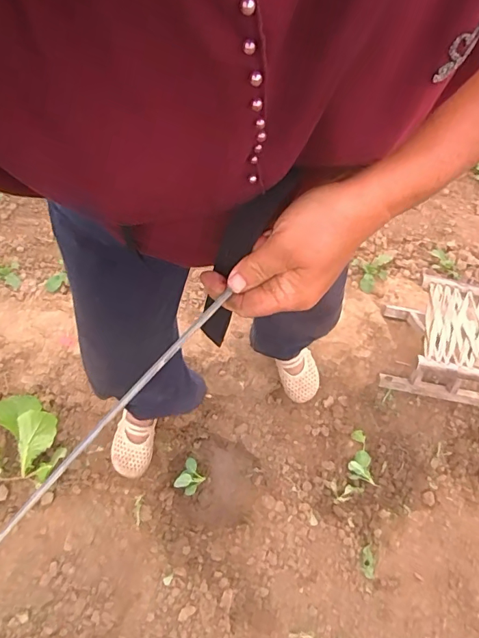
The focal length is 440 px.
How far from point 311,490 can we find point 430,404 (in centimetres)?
40.8

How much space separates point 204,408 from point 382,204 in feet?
3.26

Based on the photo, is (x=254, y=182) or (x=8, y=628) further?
(x=8, y=628)

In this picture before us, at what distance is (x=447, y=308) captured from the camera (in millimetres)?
1034

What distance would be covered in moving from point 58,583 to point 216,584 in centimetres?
35.9

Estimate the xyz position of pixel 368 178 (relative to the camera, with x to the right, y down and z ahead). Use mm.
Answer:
(83, -91, 280)

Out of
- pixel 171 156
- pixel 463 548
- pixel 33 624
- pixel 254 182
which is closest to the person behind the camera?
pixel 171 156

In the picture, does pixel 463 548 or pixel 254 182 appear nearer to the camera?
pixel 254 182

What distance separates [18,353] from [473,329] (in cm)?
117.0

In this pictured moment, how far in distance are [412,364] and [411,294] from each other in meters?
0.23

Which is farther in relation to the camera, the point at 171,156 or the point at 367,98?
the point at 171,156

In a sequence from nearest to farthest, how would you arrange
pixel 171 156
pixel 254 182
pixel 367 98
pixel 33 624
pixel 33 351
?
1. pixel 367 98
2. pixel 171 156
3. pixel 254 182
4. pixel 33 624
5. pixel 33 351

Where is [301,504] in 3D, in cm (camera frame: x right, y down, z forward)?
(15.5, 46.4, 113.5)

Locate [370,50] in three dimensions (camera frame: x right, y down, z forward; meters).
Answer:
(0.059, -0.121, 0.194)

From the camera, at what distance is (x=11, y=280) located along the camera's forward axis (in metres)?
1.33

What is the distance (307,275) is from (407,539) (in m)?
1.05

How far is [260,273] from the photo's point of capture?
1.023 ft

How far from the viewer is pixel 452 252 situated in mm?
1417

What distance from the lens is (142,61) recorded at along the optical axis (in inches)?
7.16

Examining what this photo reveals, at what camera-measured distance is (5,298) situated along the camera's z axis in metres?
1.28

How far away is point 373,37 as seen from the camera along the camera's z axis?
189mm

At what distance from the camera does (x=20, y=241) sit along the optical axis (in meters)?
1.43

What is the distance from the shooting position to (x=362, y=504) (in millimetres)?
1132
